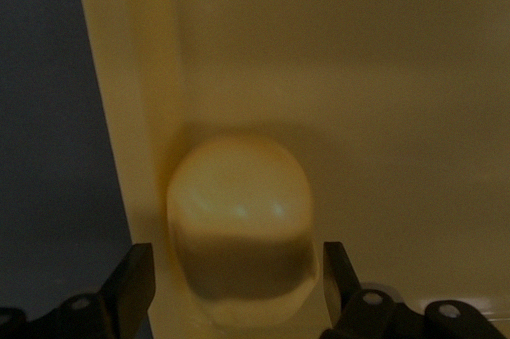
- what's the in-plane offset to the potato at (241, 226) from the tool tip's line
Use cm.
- 0.3 cm to the right and 2.9 cm up
